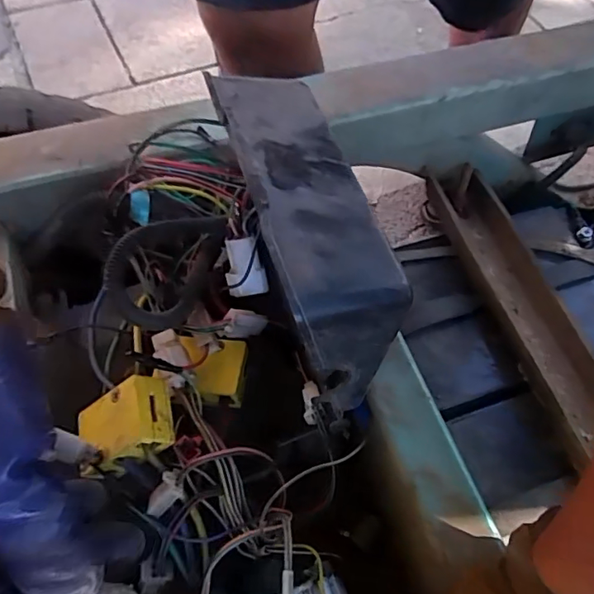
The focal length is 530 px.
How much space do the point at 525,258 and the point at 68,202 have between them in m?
0.319

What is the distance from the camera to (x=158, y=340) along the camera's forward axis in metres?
0.314

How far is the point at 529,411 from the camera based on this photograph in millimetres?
332

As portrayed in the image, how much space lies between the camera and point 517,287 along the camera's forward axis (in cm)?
38.2

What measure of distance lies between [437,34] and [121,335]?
1322 millimetres

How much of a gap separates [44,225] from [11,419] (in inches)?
8.41

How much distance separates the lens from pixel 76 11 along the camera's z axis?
1507 mm

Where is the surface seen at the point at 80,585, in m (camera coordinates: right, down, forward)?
(-0.078, 0.108, 0.197)

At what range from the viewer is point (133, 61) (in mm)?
1360

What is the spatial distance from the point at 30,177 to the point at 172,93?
3.248 ft

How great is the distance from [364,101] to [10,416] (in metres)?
0.300

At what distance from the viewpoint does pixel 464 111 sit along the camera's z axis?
0.400m

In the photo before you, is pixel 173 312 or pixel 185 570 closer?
pixel 185 570

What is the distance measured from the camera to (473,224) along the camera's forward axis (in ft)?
1.386

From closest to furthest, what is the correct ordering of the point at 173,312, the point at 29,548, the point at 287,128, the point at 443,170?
the point at 29,548 → the point at 287,128 → the point at 173,312 → the point at 443,170

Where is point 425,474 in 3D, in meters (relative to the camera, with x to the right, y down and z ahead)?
(0.062, 0.085, 0.234)

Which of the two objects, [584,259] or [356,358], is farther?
[584,259]

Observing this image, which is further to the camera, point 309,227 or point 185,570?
point 185,570

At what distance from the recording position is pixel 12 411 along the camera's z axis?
185 mm

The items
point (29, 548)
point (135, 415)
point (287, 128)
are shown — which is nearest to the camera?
point (29, 548)

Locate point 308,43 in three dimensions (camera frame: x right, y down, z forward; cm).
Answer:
(1.9, -26.5, 59.7)

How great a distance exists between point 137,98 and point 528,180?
101.2 cm

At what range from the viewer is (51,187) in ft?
1.200
